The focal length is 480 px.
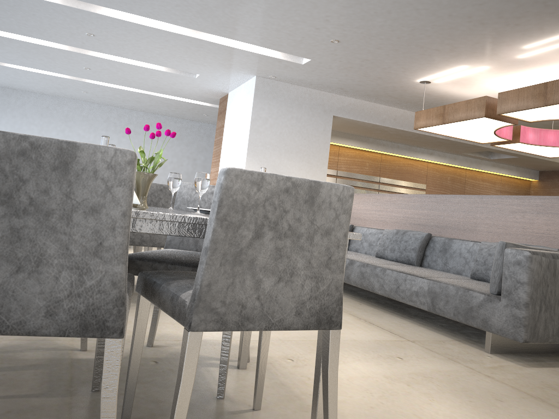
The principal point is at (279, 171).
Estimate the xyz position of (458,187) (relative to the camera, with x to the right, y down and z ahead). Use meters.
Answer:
(3.57, 0.33, 9.62)

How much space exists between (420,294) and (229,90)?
5.15 m

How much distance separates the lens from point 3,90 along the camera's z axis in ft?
30.9

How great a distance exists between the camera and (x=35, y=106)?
9631 mm

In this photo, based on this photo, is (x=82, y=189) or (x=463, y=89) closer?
(x=82, y=189)

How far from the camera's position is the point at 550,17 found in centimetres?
393

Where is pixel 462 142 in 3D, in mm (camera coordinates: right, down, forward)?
(3033, -489, 8017)

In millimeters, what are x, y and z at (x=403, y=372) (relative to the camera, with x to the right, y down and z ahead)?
(575, 934, 2242)

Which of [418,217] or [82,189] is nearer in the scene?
[82,189]

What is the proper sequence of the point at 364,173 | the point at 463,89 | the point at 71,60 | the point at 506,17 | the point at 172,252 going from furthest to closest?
the point at 364,173
the point at 71,60
the point at 463,89
the point at 506,17
the point at 172,252

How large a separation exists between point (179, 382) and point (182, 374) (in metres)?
0.02

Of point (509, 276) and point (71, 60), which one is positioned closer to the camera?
point (509, 276)

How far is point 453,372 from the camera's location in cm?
234

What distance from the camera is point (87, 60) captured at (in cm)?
682

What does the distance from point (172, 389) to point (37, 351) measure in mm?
641

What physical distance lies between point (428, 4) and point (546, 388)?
2924mm

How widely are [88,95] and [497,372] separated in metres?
8.78

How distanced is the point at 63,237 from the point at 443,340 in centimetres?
267

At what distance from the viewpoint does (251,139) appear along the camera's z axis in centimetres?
657

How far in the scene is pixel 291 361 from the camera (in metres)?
2.20

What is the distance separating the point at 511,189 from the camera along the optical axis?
1017 centimetres

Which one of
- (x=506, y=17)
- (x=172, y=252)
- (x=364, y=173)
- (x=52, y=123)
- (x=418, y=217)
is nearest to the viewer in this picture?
(x=172, y=252)

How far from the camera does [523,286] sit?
2.60 metres
